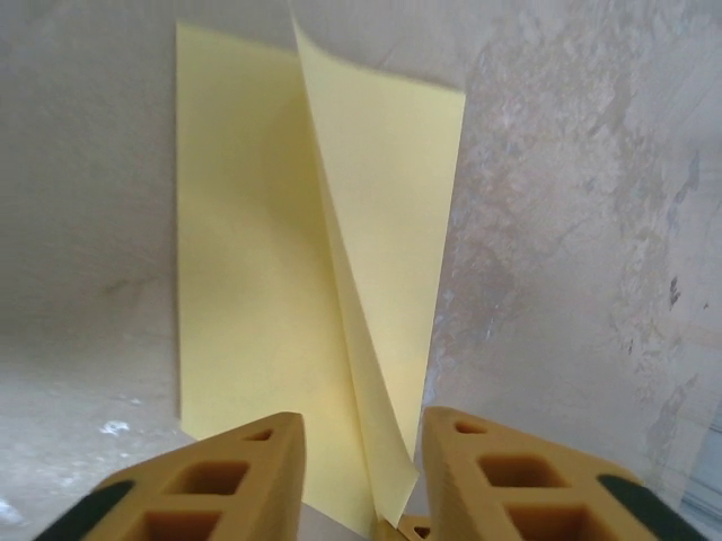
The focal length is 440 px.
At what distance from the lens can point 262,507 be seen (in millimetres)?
60

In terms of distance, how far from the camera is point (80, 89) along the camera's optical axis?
91 mm

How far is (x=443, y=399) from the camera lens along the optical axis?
0.193 meters

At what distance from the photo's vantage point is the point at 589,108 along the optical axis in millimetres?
211

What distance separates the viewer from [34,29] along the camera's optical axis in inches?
3.32

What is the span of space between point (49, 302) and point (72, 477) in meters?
0.045

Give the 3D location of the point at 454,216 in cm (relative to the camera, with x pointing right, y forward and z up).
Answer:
(3.7, 16.9, 2.0)

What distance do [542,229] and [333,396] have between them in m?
0.129

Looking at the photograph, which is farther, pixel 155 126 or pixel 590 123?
pixel 590 123

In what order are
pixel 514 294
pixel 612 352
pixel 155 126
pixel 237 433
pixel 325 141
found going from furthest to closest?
1. pixel 612 352
2. pixel 514 294
3. pixel 325 141
4. pixel 155 126
5. pixel 237 433

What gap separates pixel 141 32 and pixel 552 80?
0.535 feet

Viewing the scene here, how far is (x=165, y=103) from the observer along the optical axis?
0.101 metres

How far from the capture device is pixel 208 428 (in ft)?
0.414

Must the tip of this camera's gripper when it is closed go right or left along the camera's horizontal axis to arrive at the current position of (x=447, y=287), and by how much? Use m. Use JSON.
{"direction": "right", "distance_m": 0.036}

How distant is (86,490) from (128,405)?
2.3 centimetres

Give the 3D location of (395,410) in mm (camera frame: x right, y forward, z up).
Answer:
(16, 175, -57)

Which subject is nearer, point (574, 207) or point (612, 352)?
point (574, 207)

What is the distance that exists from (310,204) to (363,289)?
0.120ft

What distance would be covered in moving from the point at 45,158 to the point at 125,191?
0.63 inches

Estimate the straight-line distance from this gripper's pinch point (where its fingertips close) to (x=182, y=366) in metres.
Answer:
0.054

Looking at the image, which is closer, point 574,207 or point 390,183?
point 390,183

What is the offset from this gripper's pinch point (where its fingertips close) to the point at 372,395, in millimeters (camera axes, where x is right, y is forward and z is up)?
(5, 72, -14)

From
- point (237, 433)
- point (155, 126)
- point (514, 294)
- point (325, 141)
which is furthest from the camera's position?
point (514, 294)

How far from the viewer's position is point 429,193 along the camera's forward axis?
15.9 cm

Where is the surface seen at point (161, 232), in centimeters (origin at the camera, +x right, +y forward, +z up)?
(-4.7, 10.7, 0.9)

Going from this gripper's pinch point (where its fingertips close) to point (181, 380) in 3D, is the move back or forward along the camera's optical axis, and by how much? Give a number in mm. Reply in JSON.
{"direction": "forward", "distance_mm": 25}

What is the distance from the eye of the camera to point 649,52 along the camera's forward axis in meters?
0.234
